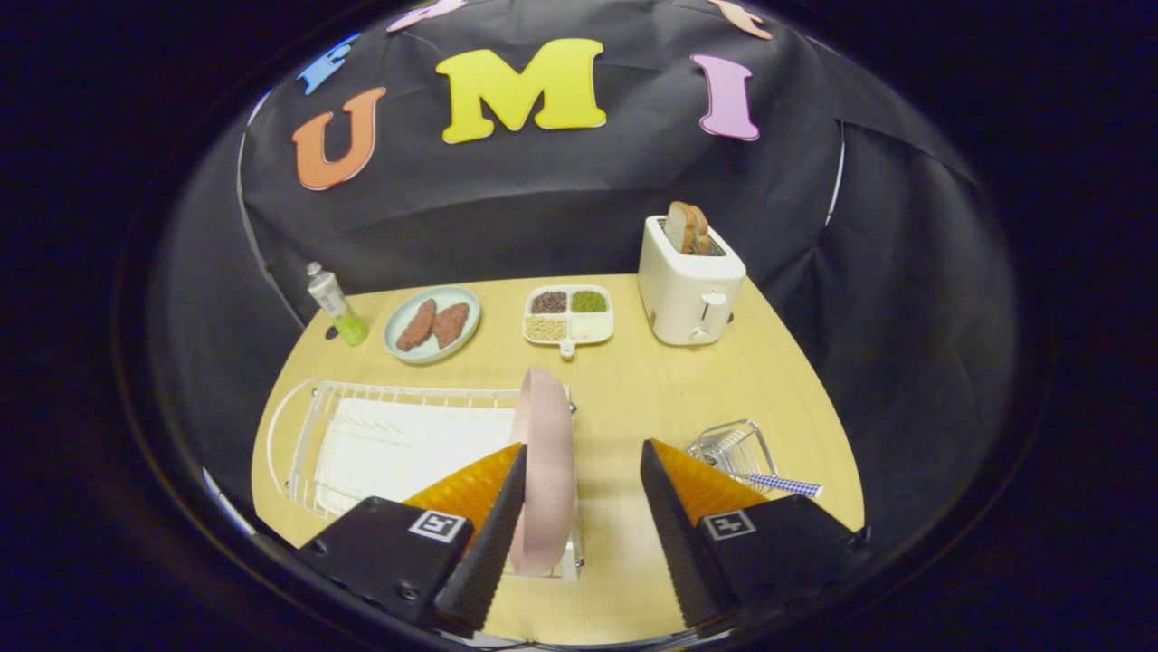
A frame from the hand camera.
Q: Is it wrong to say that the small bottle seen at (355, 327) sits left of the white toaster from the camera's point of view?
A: no
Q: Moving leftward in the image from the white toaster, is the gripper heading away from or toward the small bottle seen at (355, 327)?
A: toward
